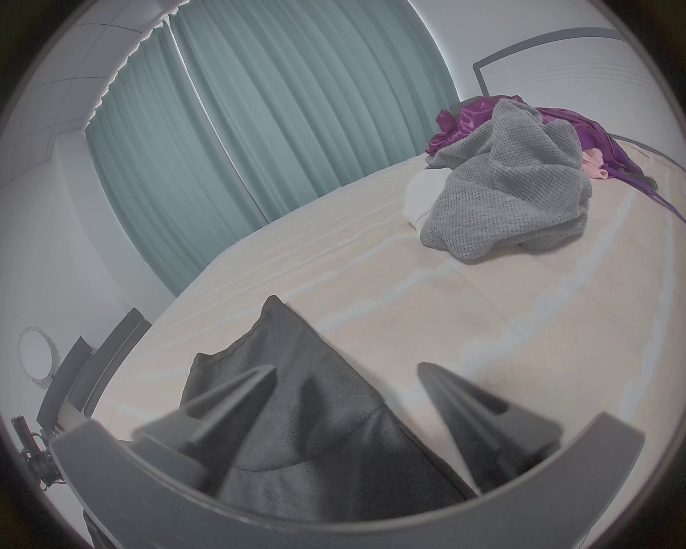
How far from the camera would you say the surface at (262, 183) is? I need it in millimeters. 1152 millimeters
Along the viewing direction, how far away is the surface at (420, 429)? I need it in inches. 2.6 inches
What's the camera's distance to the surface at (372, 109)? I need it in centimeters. 100.6 centimeters
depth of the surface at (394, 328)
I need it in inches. 4.7 inches
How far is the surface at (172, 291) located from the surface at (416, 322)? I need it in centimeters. 271.4 centimeters
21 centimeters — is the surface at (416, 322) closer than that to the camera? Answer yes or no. yes
